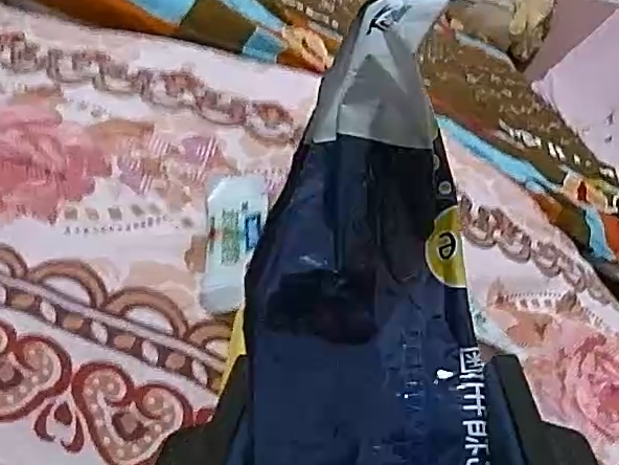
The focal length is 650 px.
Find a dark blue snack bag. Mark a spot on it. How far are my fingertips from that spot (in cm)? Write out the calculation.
Where the fingertips would meet: at (368, 386), depth ≈ 13.1 cm
Dark blue snack bag: at (367, 402), depth ≈ 10.3 cm
Forward = object depth - fingertip depth = 10.3 - 13.1 = -2.8 cm
Right of the fingertips ≈ 0.0 cm
Down from the fingertips ≈ -0.4 cm
Distance = sqrt(forward^2 + right^2 + down^2) = sqrt((-2.8)^2 + 0.0^2 + (-0.4)^2) = 2.8 cm
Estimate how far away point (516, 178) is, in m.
0.867
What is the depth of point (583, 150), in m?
1.540
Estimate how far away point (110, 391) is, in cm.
14.9
